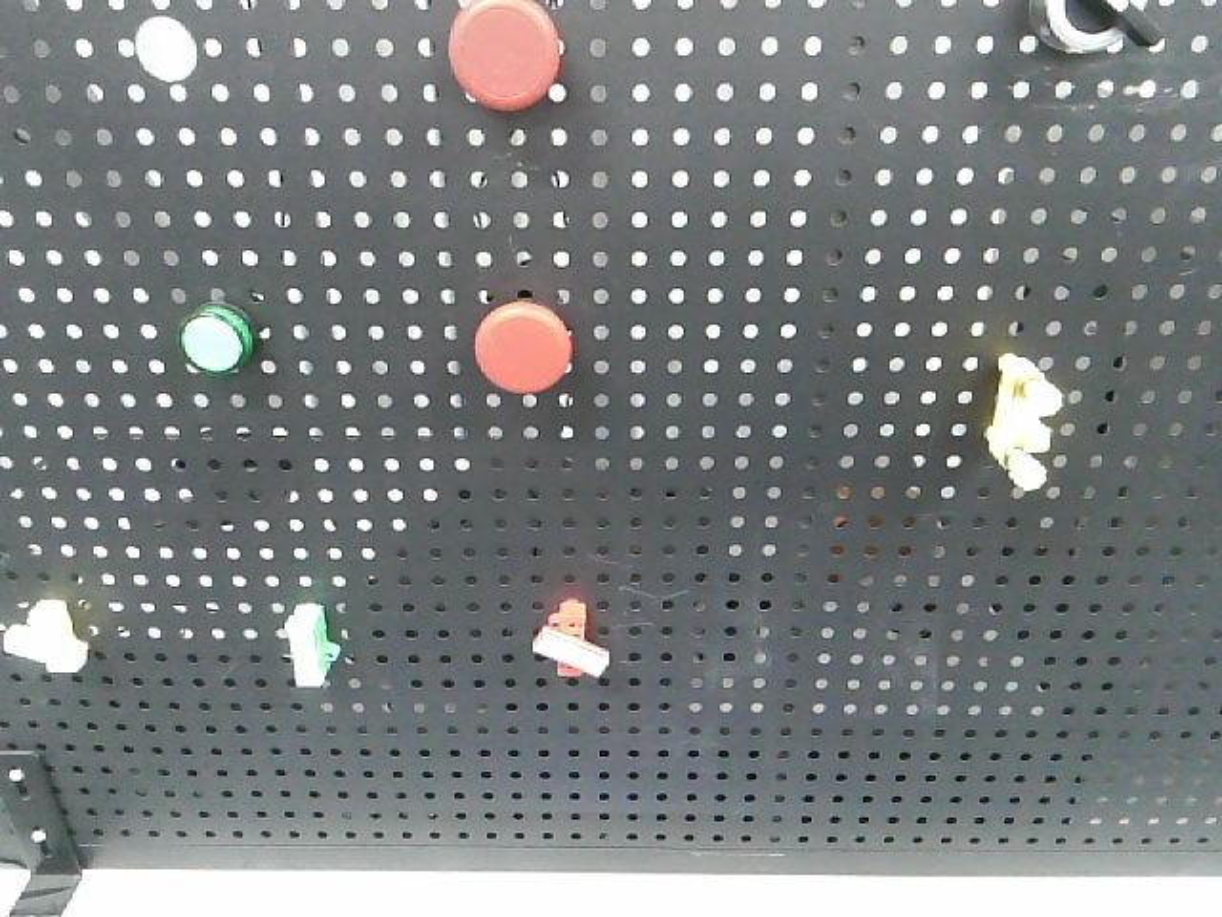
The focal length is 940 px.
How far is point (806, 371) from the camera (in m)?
0.40
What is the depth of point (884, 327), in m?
0.40
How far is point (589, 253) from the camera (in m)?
0.38
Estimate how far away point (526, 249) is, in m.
0.38
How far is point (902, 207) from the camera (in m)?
0.37
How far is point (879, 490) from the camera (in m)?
0.43
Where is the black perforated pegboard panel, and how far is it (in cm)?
(772, 436), 41.8 cm
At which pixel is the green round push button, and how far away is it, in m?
(216, 339), 0.386 m
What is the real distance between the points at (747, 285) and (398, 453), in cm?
17.0
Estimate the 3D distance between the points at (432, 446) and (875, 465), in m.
0.20
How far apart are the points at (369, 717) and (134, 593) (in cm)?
13.1
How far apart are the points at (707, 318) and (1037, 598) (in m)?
0.22
